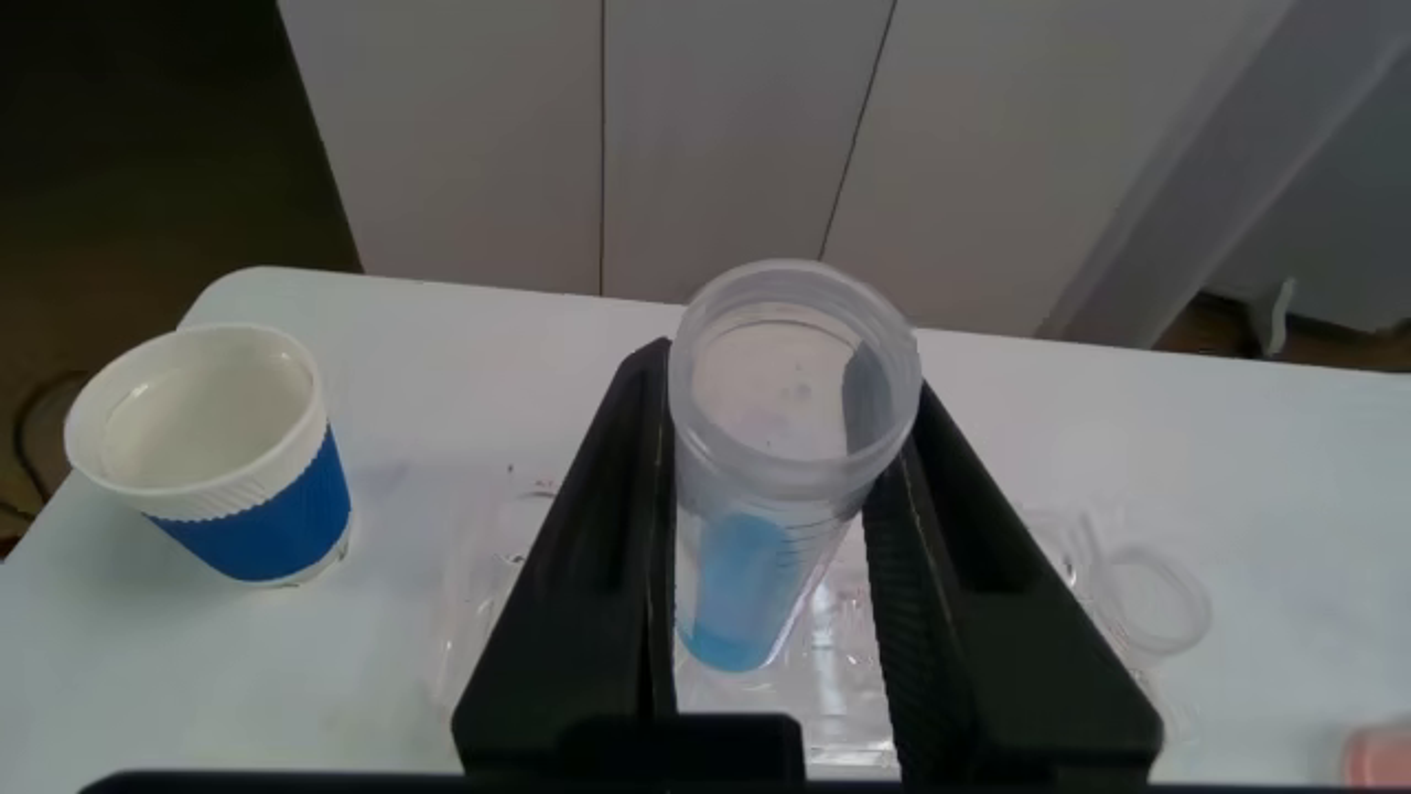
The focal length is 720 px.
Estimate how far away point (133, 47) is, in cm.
198.4
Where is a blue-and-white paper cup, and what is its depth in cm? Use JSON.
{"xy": [199, 433], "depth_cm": 24.5}
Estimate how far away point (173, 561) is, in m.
0.298
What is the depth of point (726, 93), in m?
1.034
